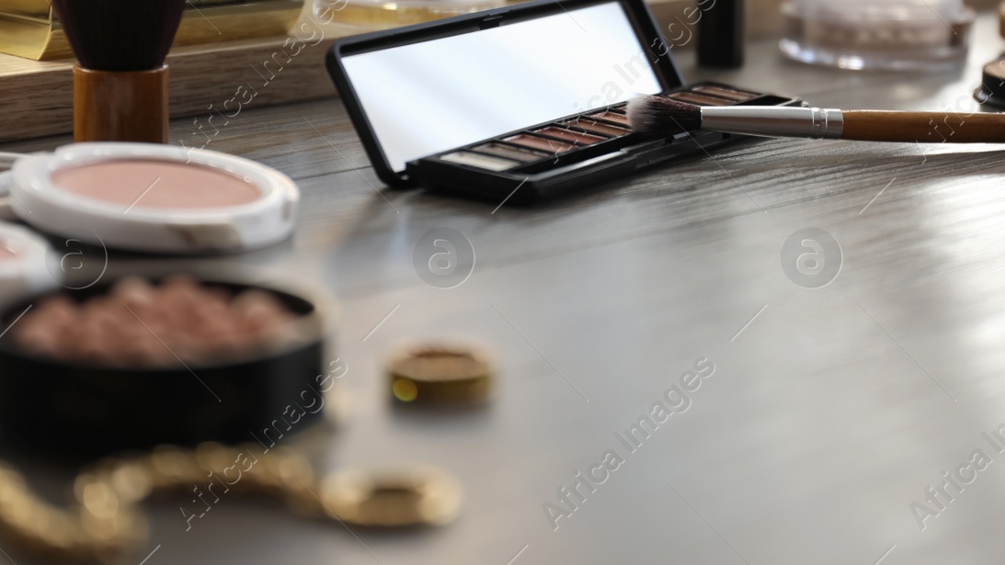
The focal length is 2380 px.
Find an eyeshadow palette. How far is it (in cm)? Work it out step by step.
Pixel: (521, 96)
Opposite edges: (345, 101), (794, 101)
Span in the image = 794 - 345 = 449 px
Physical span ≈ 12.2 cm
Distance from the camera = focal length · physical span / span in the image = 2380 · 12.2 / 449 = 64.7 cm
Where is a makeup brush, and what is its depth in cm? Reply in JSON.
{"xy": [915, 121], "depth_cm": 65.9}
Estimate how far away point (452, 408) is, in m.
0.49
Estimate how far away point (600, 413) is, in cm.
49.1
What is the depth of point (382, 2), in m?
0.74
